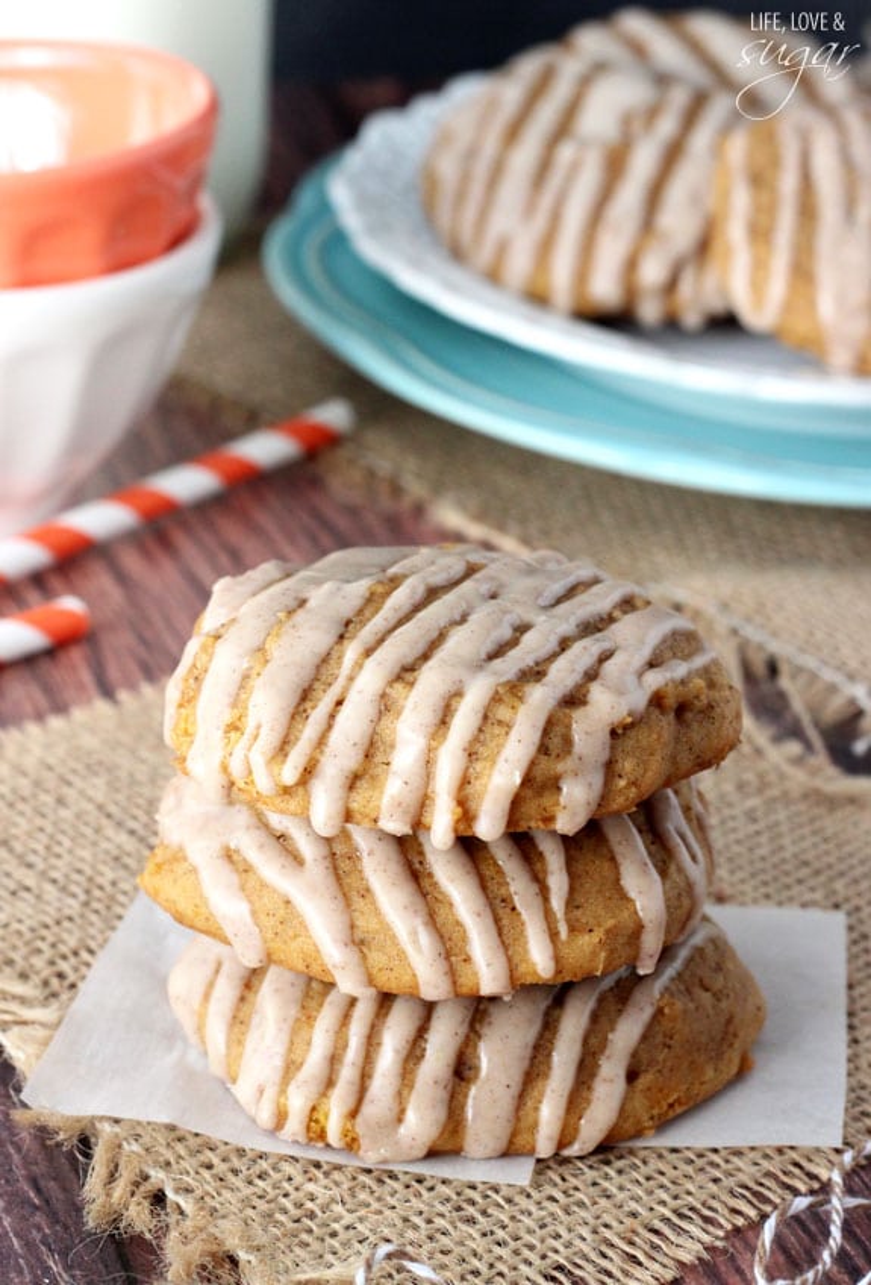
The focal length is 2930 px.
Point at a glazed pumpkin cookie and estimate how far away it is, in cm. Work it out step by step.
Position in the image: (474, 1052)
Edge pixels: (211, 1056), (752, 1043)
Size in pixels = √((752 - 211)² + (1056 - 1043)²) = 541 px
Real size ≈ 7.2 cm
Depth = focal length · real size / size in pixels = 2930 · 7.2 / 541 = 39.0 cm
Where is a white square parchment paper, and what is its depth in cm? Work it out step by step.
Position in the image: (182, 1088)
Edge pixels: (43, 1058), (842, 1040)
Size in pixels = √((842 - 43)² + (1058 - 1040)²) = 799 px
Real size ≈ 11.1 cm
Depth = focal length · real size / size in pixels = 2930 · 11.1 / 799 = 40.7 cm
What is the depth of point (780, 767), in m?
0.484
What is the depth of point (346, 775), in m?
0.365
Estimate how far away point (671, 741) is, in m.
0.374
